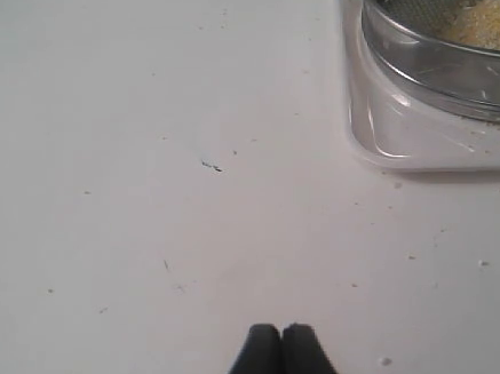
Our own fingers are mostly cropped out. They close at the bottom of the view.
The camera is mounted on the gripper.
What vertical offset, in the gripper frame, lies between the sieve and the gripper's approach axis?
73 millimeters up
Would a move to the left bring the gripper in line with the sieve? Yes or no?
no
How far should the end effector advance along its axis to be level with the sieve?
342 millimeters
